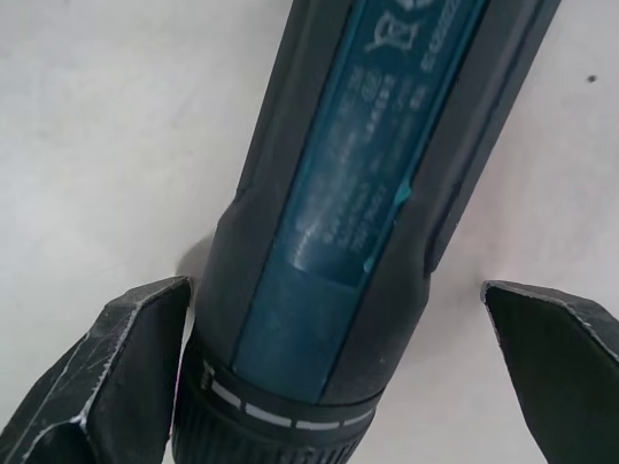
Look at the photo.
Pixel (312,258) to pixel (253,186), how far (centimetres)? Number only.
1.5

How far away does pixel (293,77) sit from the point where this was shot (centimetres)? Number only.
6.5

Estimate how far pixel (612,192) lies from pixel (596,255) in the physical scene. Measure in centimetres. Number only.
1.4

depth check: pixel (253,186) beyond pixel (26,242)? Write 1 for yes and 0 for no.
0

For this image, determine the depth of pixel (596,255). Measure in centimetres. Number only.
9.6

